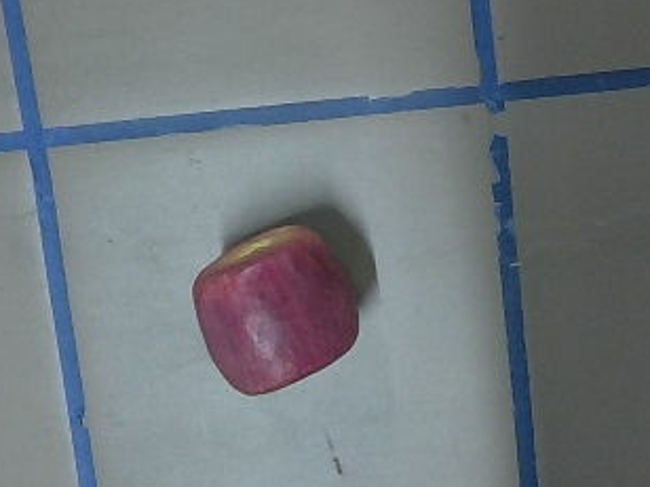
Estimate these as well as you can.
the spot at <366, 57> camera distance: 491 mm
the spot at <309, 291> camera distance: 459 mm
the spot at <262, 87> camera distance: 500 mm
